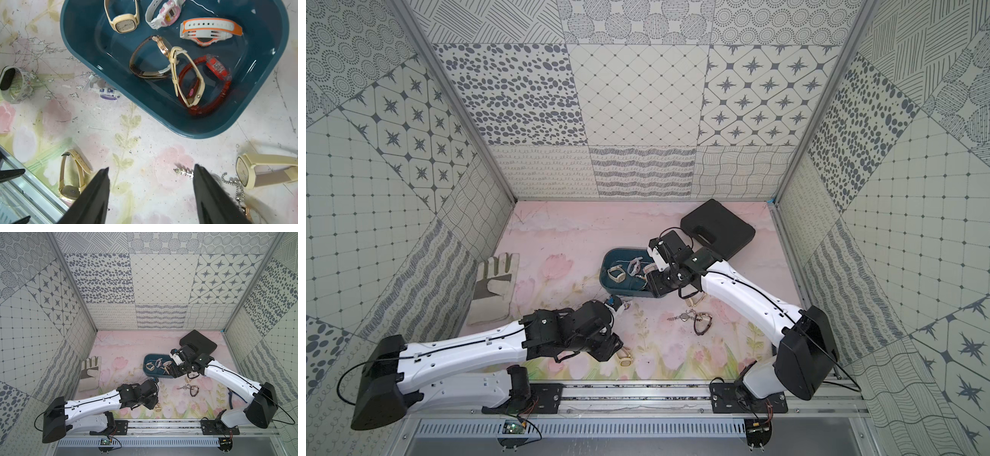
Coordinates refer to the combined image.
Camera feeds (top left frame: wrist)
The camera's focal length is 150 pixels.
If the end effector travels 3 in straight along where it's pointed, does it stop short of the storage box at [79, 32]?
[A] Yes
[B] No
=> A
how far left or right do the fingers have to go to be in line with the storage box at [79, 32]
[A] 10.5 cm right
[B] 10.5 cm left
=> B
